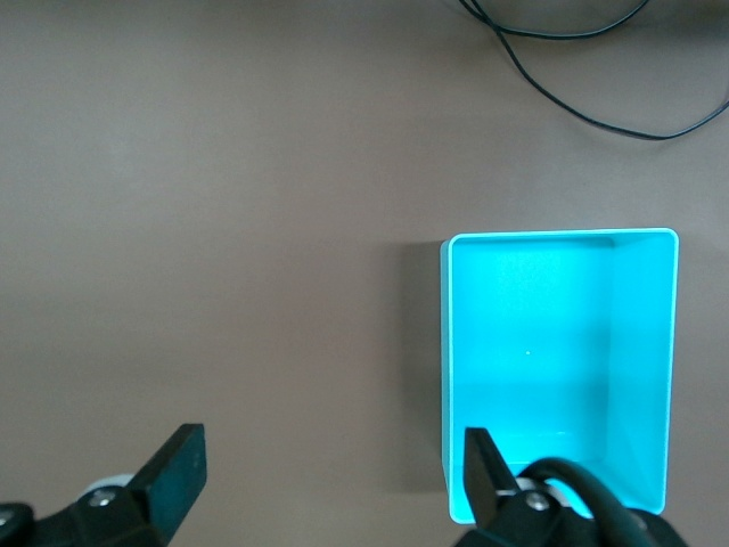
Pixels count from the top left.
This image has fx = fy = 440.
Work out how far the surface at (621,70) is from the camera's viewpoint.
A: 41.6 inches B: 20.9 inches
B
What's the depth to the surface at (493,340)?
A: 10.0 inches B: 48.2 inches C: 21.9 inches D: 106.0 inches
C
Distance from camera to the surface at (353,160): does it exceed 40 inches?
A: Yes B: No
B
How far into the scene is the surface at (259,206), counting from the camera?
A: 5.8 inches B: 3.0 inches C: 21.3 inches D: 11.1 inches
C
